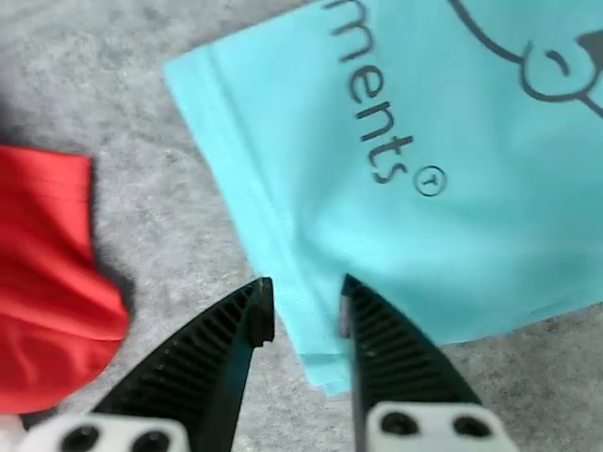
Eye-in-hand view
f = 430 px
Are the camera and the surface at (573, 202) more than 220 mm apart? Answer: no
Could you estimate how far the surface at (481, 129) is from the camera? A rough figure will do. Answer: about 163 mm
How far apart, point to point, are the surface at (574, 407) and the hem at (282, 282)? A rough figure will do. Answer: about 143 mm
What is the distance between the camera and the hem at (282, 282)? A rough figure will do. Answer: about 182 mm
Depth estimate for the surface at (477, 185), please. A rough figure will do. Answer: about 168 mm
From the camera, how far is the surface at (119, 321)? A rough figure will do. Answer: about 181 mm
